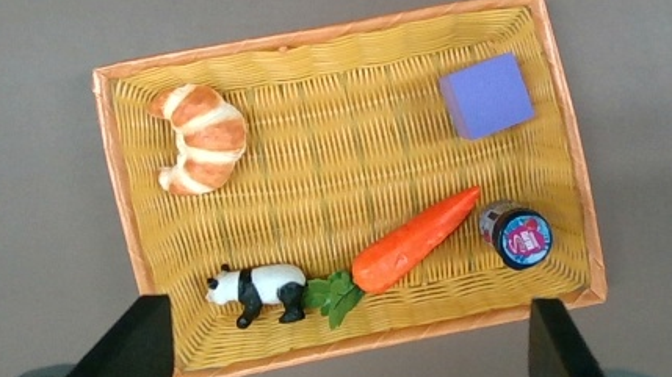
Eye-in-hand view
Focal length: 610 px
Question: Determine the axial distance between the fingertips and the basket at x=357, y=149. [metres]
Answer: 0.421 m

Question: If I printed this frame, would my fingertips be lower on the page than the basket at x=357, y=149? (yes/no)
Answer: yes

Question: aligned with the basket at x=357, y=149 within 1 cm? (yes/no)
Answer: no

